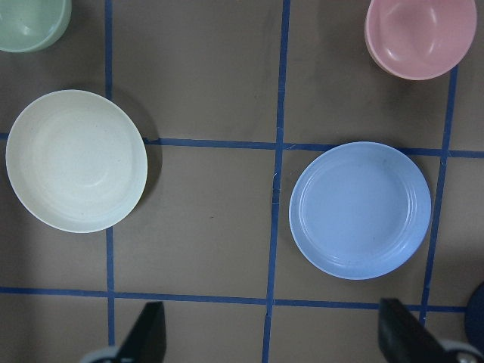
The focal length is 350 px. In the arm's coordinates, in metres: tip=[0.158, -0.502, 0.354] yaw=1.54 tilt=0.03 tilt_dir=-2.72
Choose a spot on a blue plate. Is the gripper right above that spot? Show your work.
Blue plate: at (361, 210)
Spot straight below the gripper: (255, 199)
Offset right in the picture ~ 0.156 m
Offset up in the picture ~ -0.019 m
Picture right, in the arm's axes = (cos(yaw), sin(yaw)) = (cos(1.54), sin(1.54)) = (0.031, 1.000)
Picture up, in the arm's axes = (-sin(yaw), cos(yaw)) = (-1.000, 0.031)
Move = offset right * picture right + offset up * picture up = 0.156 * (0.031, 1.000) + (-0.019) * (-1.000, 0.031) = (0.024, 0.155) m
Target = tip + move = (0.158, -0.502) + (0.024, 0.155) = (0.182, -0.347) m
Distance to move = sqrt(0.024**2 + 0.155**2) = 0.157 m
Lined up (within 0.02 m)? 0.157 >= 0.02, so no
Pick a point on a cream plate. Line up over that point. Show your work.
Cream plate: at (76, 161)
Spot straight below the gripper: (255, 199)
Offset right in the picture ~ -0.259 m
Offset up in the picture ~ 0.062 m
Picture right, in the arm's axes = (cos(yaw), sin(yaw)) = (cos(1.54), sin(1.54)) = (0.031, 1.000)
Picture up, in the arm's axes = (-sin(yaw), cos(yaw)) = (-1.000, 0.031)
Move = offset right * picture right + offset up * picture up = -0.259 * (0.031, 1.000) + 0.062 * (-1.000, 0.031) = (-0.070, -0.257) m
Target = tip + move = (0.158, -0.502) + (-0.070, -0.257) = (0.088, -0.759) m
Distance to move = sqrt((-0.070)**2 + (-0.257)**2) = 0.266 m
Lined up to begin with (within 0.02 m)? 0.266 >= 0.02, so no
